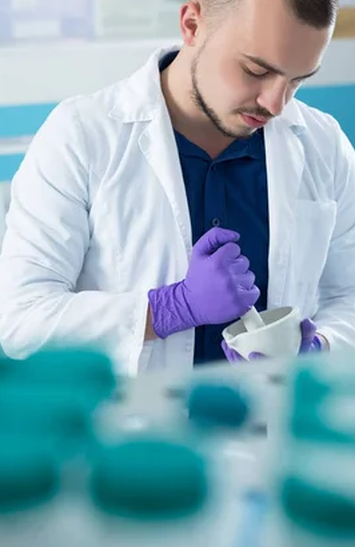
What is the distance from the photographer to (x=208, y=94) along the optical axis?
50.1 inches

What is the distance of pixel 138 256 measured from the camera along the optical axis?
134 centimetres

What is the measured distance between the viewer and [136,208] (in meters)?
1.34

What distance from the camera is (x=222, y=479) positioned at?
473 mm

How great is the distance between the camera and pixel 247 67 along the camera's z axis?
1.19m

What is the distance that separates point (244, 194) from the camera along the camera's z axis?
4.54 ft

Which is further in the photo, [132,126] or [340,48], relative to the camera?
[340,48]

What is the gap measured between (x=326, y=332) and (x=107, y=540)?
0.93 m

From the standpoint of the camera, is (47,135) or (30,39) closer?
(47,135)

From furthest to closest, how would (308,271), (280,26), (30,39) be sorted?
(30,39) → (308,271) → (280,26)

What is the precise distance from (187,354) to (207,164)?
277 millimetres

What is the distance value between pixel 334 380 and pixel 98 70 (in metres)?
3.22

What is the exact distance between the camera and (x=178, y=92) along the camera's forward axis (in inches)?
54.3

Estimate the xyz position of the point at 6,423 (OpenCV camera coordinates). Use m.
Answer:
(-0.09, 0.08, 0.50)

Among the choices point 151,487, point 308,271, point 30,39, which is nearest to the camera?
point 151,487

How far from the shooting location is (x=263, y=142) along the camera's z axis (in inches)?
55.8

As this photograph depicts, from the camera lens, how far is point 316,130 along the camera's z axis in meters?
1.46

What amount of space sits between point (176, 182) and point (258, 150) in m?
0.16

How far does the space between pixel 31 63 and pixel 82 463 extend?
10.7 ft

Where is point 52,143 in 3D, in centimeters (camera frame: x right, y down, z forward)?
(-17, -18, 131)

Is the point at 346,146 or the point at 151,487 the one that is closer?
the point at 151,487

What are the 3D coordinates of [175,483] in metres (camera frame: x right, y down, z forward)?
(0.00, 0.10, 0.45)

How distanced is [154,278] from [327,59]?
2.94 metres
